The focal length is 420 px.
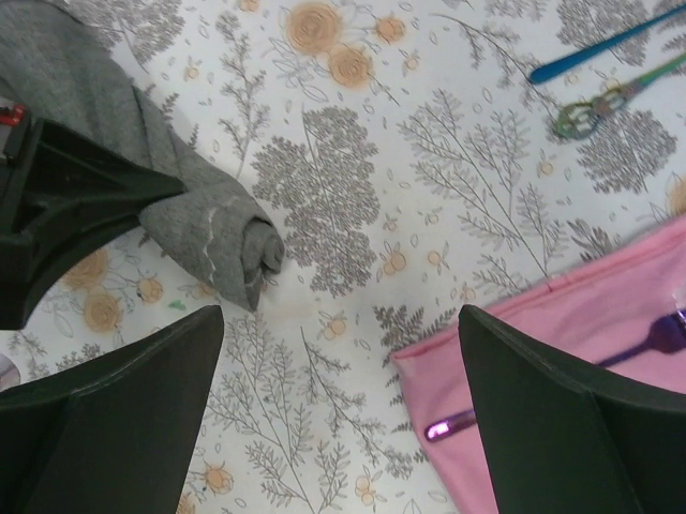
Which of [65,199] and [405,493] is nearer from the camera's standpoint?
[65,199]

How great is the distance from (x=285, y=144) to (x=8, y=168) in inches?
6.41

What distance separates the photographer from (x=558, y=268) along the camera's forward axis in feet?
0.91

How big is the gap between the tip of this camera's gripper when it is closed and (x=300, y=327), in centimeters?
14.4

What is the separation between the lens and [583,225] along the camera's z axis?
27.7 cm

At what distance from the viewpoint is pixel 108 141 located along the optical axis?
0.27m

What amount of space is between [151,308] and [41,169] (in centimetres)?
12.0

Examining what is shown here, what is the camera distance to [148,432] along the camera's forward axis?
0.09m

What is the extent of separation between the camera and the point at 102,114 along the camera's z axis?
10.74 inches

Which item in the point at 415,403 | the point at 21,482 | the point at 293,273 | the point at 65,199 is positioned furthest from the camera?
the point at 293,273

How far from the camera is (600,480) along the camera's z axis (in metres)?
0.07

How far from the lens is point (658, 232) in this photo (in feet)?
0.86

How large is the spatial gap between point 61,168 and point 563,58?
0.32 metres

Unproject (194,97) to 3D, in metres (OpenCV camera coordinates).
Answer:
(-0.108, -0.119, 0.305)

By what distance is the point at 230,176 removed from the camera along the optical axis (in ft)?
0.98

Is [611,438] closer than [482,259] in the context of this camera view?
Yes

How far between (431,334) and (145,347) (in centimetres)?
21.0

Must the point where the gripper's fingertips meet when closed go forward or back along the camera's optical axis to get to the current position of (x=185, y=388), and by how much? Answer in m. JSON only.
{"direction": "back", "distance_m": 0.034}

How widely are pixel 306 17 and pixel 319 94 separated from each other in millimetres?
59

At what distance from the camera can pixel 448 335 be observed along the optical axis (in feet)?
0.88

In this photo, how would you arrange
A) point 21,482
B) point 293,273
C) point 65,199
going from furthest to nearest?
1. point 293,273
2. point 65,199
3. point 21,482

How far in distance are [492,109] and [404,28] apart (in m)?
0.09

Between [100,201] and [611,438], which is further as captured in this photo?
[100,201]

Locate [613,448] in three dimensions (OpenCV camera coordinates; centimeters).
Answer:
(4.1, 2.9, 6.4)

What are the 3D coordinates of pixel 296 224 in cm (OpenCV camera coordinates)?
(-3.3, -2.6, 29.3)

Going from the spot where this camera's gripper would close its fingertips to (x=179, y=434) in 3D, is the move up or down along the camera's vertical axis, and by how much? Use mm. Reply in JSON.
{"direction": "down", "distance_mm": 26}

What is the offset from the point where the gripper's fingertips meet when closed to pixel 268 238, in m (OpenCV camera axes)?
(-0.043, -0.033, 0.101)
